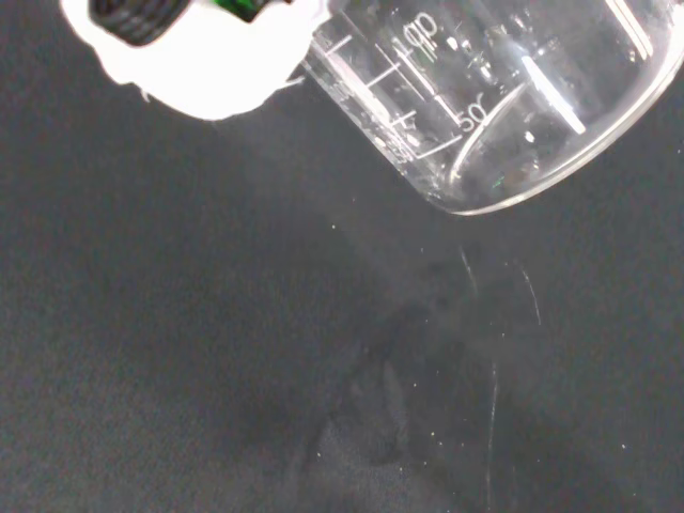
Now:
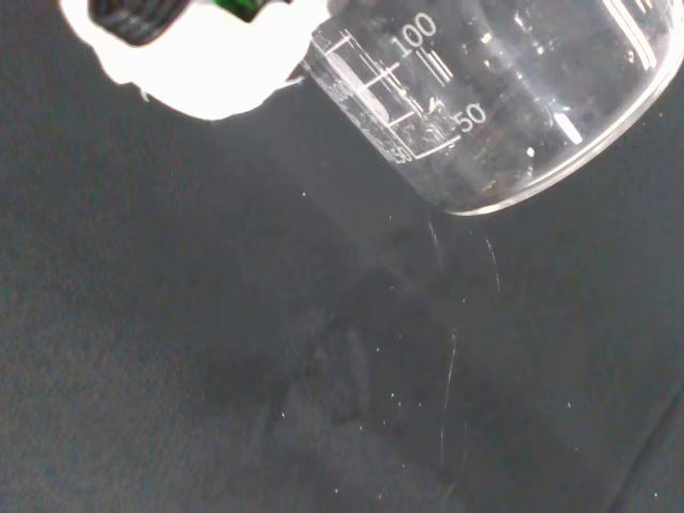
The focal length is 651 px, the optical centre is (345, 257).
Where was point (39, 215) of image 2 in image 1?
[74, 251]
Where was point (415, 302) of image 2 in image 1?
[451, 336]
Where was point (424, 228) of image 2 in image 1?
[457, 259]
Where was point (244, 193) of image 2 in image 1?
[273, 227]
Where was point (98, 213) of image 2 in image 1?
[132, 248]
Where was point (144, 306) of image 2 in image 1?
[177, 340]
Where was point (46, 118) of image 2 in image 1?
[82, 158]
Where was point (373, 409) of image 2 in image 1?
[413, 449]
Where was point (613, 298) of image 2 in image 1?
[663, 331]
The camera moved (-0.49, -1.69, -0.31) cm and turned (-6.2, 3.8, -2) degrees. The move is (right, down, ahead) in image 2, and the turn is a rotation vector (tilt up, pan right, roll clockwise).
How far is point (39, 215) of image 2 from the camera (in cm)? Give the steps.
In image 1: (74, 251)
Lens distortion: small
Without the rotation = (74, 251) rotated by (6.2, -3.8, 2) degrees = (21, 168)
Shift in y = 168 - 215 = -47 px
Pixels from centre = 168 - 257 = -89 px
Depth = (focal length * move down - pixels from centre * move ahead) / shift = (651 * (-1.69) - (-89) * (-0.31)) / (-47) = (-1100.19 - 27.59) / (-47) = -1127.78 / (-47) = 24.0 cm
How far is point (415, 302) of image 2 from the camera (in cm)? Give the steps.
In image 1: (451, 336)
Lens distortion: small
Without the rotation = (451, 336) rotated by (6.2, -3.8, 2) degrees = (405, 268)
Shift in y = 268 - 302 = -34 px
Pixels from centre = 268 - 257 = 11 px
Depth = (focal length * move down - pixels from centre * move ahead) / shift = (651 * (-1.69) - 11 * (-0.31)) / (-34) = (-1100.19 - (-3.41)) / (-34) = -1096.78 / (-34) = 32.3 cm
